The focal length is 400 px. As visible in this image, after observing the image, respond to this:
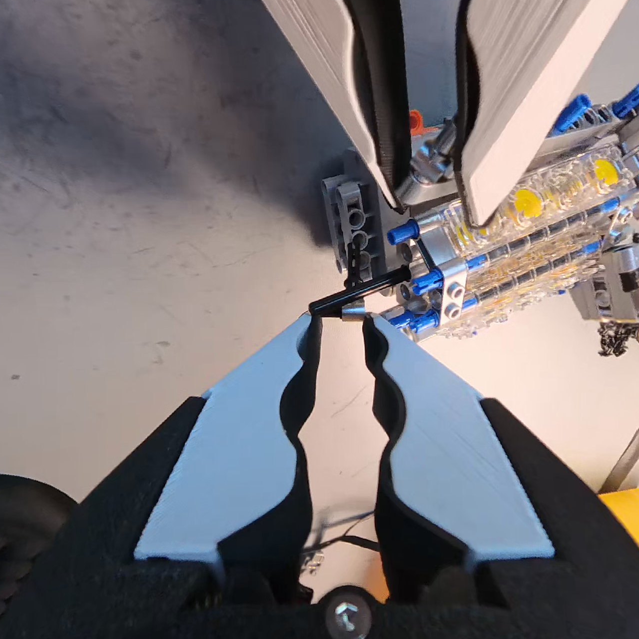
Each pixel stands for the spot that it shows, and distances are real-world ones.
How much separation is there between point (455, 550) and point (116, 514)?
5.7cm

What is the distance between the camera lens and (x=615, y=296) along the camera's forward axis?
152mm

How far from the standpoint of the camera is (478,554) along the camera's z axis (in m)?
0.058

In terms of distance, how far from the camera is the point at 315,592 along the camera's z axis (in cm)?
30.9

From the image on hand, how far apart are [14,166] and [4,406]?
0.323ft

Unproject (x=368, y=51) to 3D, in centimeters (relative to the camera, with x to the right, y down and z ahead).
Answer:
(1.0, -5.2, 8.5)

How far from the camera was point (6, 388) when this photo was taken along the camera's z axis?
0.574 ft

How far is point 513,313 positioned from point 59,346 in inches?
9.13

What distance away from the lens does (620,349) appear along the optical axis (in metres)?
0.276

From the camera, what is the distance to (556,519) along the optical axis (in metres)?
0.062

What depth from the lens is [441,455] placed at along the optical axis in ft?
0.251

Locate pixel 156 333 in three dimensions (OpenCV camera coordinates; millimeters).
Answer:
(-70, 8, 182)

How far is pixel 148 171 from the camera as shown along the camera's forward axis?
0.513ft

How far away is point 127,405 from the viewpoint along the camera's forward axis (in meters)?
0.193

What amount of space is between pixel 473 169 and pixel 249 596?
0.090 meters

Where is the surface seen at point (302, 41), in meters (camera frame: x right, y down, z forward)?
(-0.003, -0.055, 0.088)
